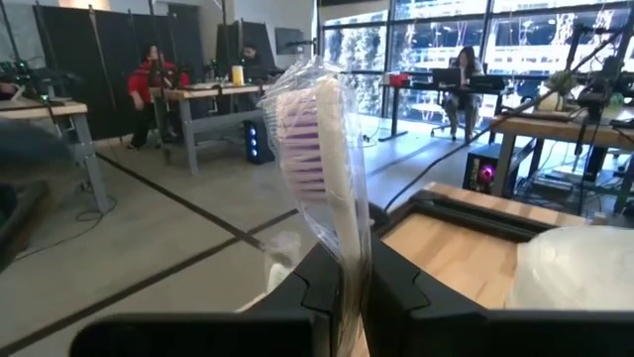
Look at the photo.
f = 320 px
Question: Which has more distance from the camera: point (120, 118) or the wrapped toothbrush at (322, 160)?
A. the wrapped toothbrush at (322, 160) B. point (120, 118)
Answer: B. point (120, 118)

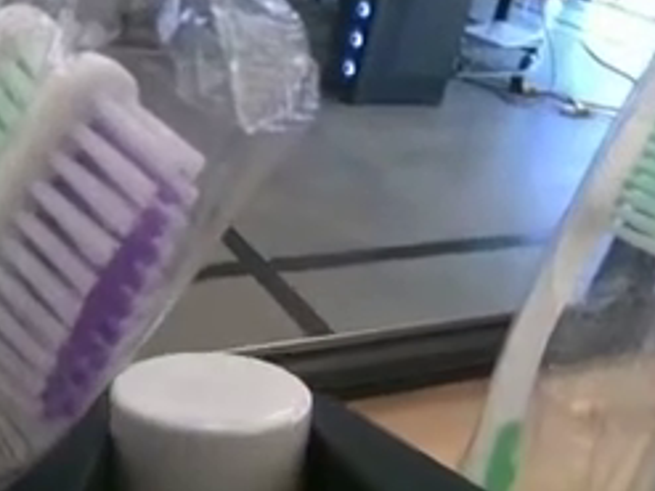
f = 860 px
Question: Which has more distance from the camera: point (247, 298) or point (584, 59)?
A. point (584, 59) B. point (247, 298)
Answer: A. point (584, 59)

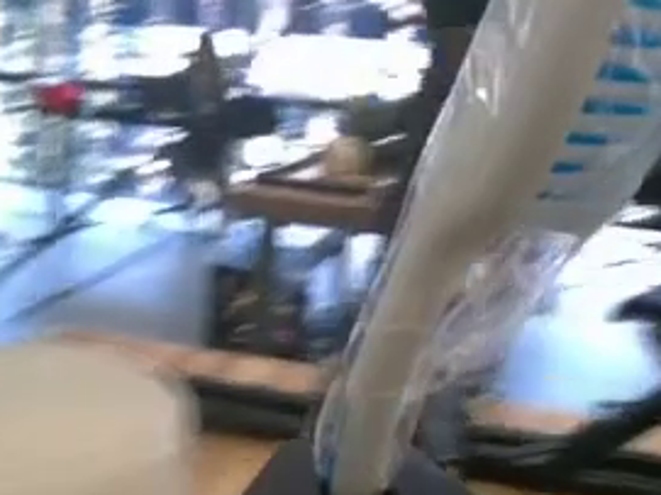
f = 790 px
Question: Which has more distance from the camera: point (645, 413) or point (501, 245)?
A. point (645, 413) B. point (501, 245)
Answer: A. point (645, 413)

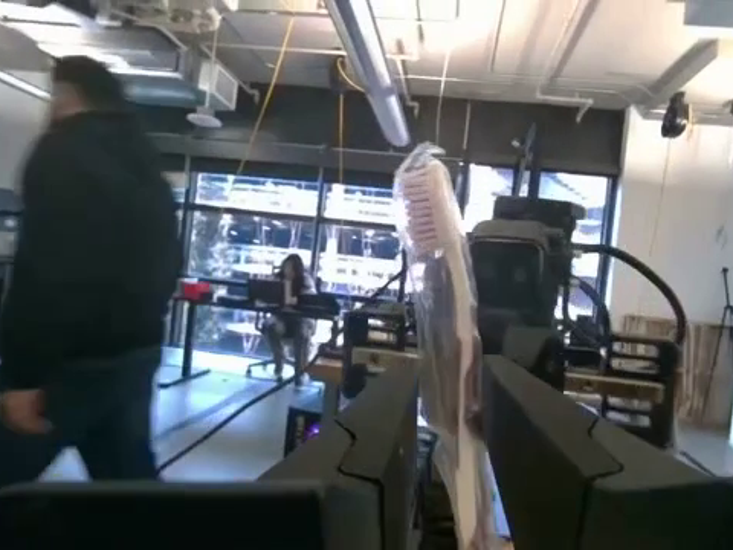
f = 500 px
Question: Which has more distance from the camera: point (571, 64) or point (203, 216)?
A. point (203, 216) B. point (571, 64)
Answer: A. point (203, 216)

